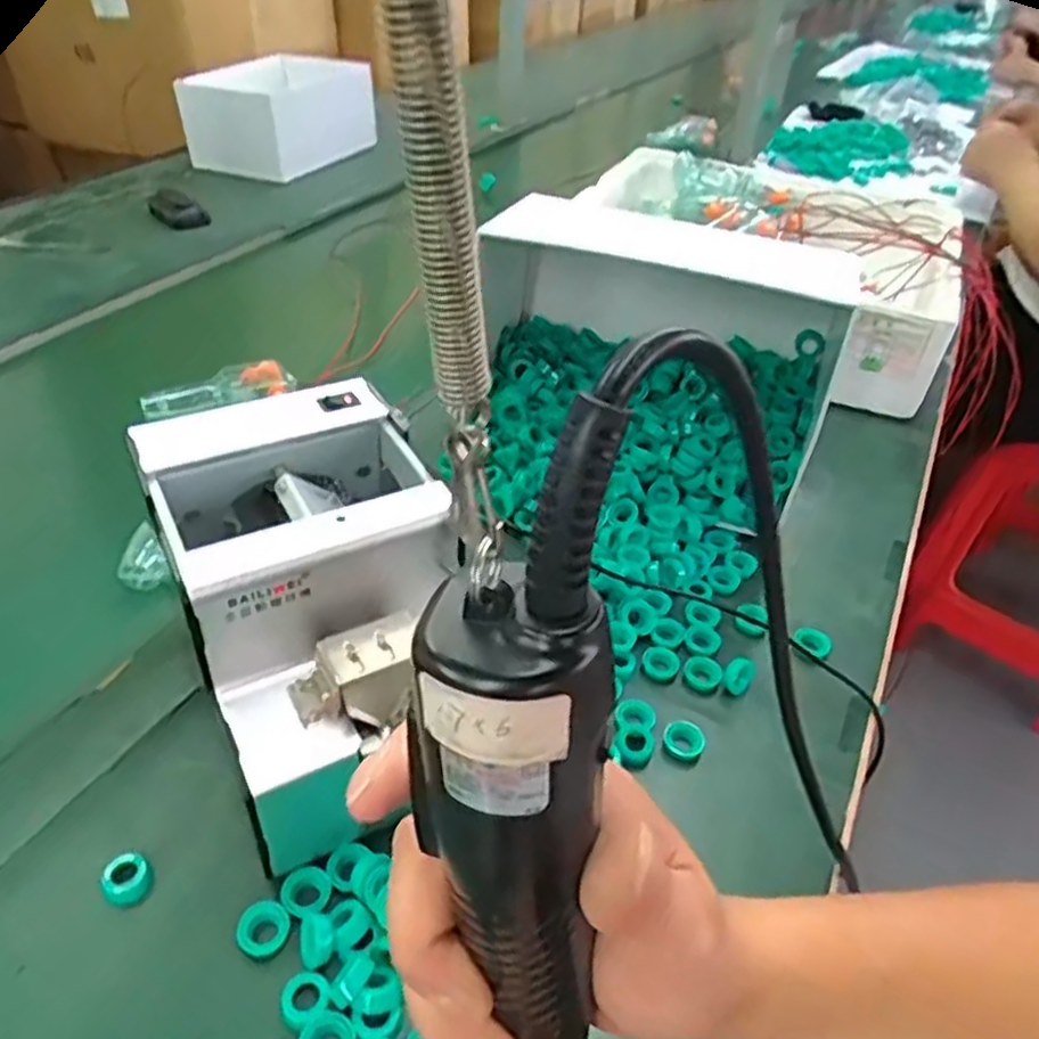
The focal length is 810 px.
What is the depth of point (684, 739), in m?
0.446
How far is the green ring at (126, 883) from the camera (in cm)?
37.2
